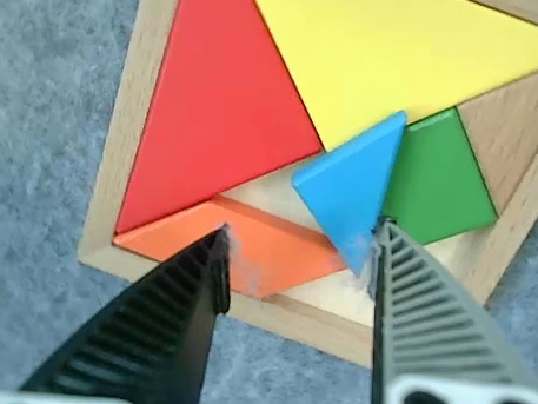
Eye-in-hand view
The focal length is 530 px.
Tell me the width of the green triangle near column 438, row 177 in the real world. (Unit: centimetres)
2.4 centimetres
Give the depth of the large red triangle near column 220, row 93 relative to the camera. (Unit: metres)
0.141 metres
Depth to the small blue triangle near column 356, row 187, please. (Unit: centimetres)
13.6 centimetres
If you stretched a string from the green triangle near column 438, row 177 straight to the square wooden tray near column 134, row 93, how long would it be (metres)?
0.084 metres
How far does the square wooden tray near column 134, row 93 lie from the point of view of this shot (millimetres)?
145 millimetres
